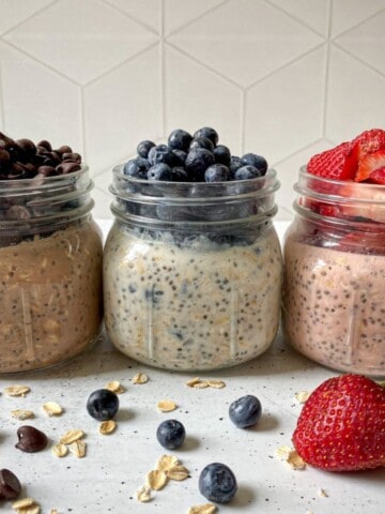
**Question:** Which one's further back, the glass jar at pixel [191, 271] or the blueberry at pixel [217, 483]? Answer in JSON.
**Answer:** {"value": "glass jar"}

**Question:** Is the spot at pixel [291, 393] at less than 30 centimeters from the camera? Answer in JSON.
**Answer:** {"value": false}

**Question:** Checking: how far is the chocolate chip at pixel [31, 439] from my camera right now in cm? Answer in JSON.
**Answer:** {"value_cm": 38.6}

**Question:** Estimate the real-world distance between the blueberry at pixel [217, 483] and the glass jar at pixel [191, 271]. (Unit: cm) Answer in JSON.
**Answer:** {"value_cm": 10.1}

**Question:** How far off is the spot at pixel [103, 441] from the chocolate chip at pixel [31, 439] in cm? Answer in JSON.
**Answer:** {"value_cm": 2.9}

